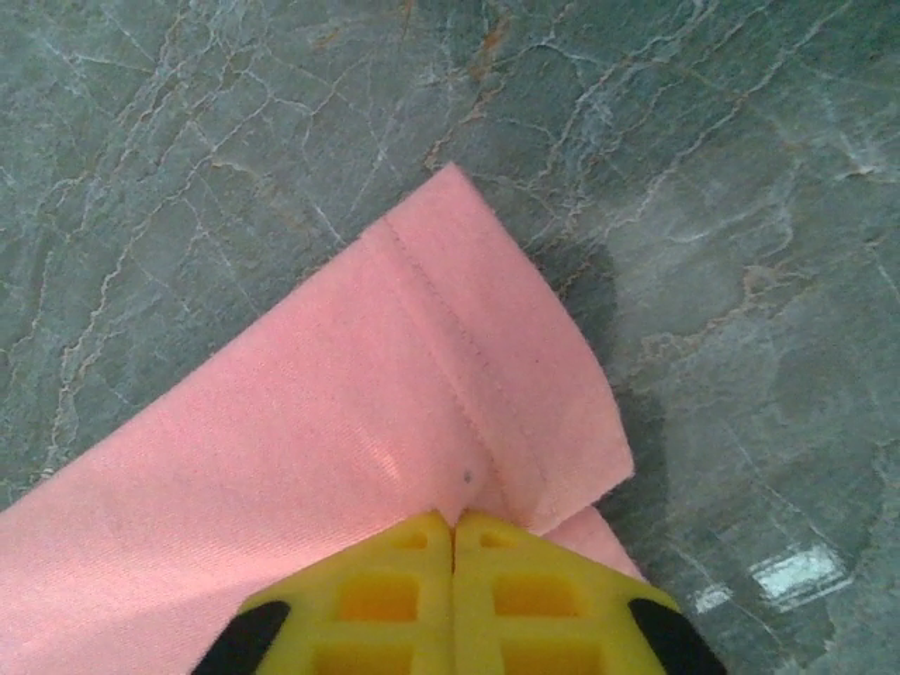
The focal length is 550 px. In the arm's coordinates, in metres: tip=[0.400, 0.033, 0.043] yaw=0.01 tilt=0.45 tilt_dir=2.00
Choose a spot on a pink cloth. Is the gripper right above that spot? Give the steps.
Pink cloth: pixel (423, 378)
Spot straight below the gripper: (471, 509)
Offset right in the image: about -0.010 m
Offset up in the image: about 0.025 m
Image right, in the arm's axes = (cos(yaw), sin(yaw)) = (cos(0.01), sin(0.01)) = (1.000, 0.010)
Image up, in the arm's axes = (-sin(yaw), cos(yaw)) = (-0.010, 1.000)
Move = offset right * image right + offset up * image up = -0.010 * (1.000, 0.010) + 0.025 * (-0.010, 1.000) = (-0.010, 0.025) m
Goal = tip + move = (0.400, 0.033) + (-0.010, 0.025) = (0.390, 0.058) m
Distance to move = sqrt((-0.010)^2 + 0.025^2) = 0.027 m
Lined up (within 0.02 m)? 0.027 >= 0.02, so no
